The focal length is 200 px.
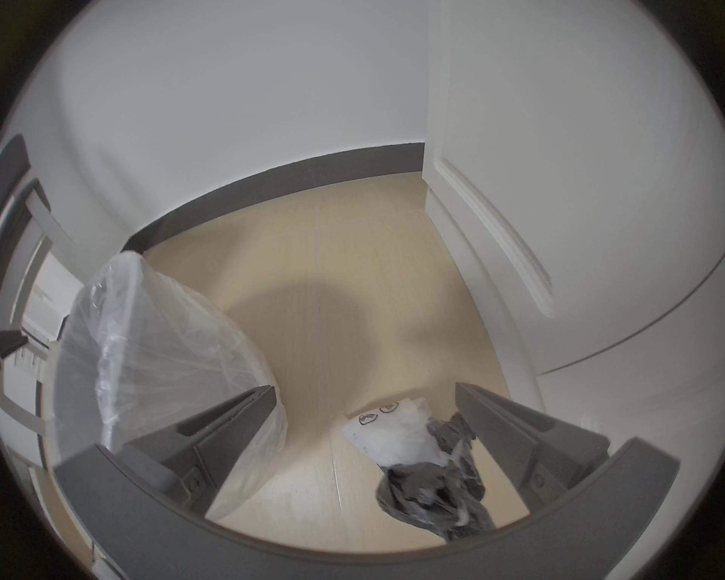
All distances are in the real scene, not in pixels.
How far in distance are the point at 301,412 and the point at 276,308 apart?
0.185m

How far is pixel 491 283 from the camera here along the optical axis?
24.3 centimetres

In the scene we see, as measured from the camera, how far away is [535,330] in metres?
0.163

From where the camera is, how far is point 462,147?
21.0cm

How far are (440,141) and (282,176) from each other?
1.448 feet

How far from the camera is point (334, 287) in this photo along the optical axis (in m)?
0.350

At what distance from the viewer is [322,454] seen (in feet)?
0.697

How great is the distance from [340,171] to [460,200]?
15.64 inches

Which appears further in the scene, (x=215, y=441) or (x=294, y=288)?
(x=294, y=288)

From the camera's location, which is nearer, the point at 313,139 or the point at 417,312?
the point at 417,312

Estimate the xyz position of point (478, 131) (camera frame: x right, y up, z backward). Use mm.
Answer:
(135, 187, -168)

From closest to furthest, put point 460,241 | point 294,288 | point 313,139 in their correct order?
point 460,241
point 294,288
point 313,139

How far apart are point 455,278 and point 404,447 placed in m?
0.281

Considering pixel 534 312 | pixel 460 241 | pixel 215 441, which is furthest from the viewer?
pixel 460 241

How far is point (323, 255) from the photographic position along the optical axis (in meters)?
0.394

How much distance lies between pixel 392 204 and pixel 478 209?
0.278 meters

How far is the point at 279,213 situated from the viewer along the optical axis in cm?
49.8

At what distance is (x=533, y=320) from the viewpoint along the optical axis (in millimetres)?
164

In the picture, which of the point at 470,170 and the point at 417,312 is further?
the point at 417,312

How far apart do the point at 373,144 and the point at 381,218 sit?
0.243 meters

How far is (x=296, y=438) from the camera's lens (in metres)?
0.226

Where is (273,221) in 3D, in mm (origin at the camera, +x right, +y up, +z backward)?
(-242, 187, -480)

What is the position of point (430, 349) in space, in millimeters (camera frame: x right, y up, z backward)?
(100, -87, -277)
